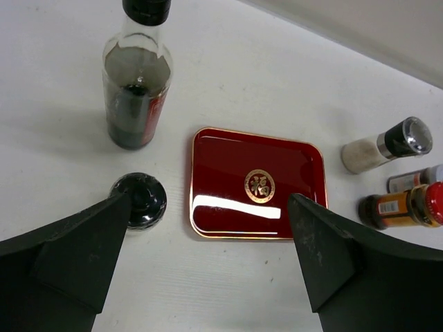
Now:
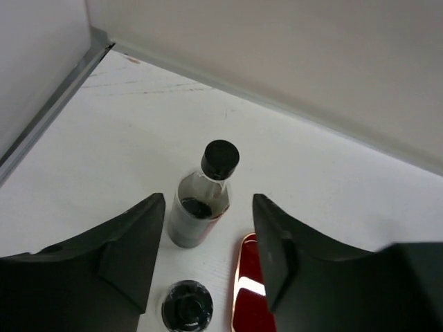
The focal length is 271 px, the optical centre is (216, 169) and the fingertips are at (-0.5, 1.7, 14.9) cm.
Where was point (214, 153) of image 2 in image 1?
out of view
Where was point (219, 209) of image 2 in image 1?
[158, 80]
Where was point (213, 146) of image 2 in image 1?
out of view
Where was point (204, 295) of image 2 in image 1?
[154, 184]
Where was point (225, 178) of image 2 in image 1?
[159, 24]
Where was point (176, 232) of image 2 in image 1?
[115, 127]
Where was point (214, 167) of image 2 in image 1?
[140, 1]
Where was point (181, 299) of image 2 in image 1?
[128, 190]
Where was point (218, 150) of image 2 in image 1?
out of view
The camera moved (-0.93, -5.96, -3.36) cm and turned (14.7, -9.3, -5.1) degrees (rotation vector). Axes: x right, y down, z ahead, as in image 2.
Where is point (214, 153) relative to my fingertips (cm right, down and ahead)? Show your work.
In image 1: out of view, so can't triangulate
Depth by eye: about 22.6 cm
Right of the camera = (x - centre x) * depth / focal length = (214 - 216) * 22.6 / 271 = -0.2 cm
Down from the camera = (y - centre y) * depth / focal length = (153 - 169) * 22.6 / 271 = -1.3 cm
Offset = (right, down, depth) - fingertips = (-0.2, -1.3, 22.6) - (-0.5, 1.7, 14.9) = (0.3, -3.0, 7.7) cm
Between the fingers? no
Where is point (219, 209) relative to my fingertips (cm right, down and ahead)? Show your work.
In image 1: (158, 80)
Lens distortion: small
Corrected for the turn = (158, 80) rotated by (-14.7, 9.3, 5.1) degrees = (209, 151)
Shift in y = 151 - 209 = -58 px
Pixels from centre = 151 - 169 = -18 px
Depth = (focal length * move down - pixels from centre * move ahead) / shift = (271 * (-5.96) - (-18) * (-3.36)) / (-58) = (-1615.16 - 60.48) / (-58) = -1675.64 / (-58) = 28.9 cm
Right of the camera = (x - centre x) * depth / focal length = (219 - 216) * 28.9 / 271 = 0.3 cm
Down from the camera = (y - centre y) * depth / focal length = (209 - 169) * 28.9 / 271 = 4.3 cm
Offset = (right, down, depth) - fingertips = (0.3, 4.3, 28.9) - (-0.5, 1.7, 14.9) = (0.8, 2.6, 14.0) cm
Between the fingers? no
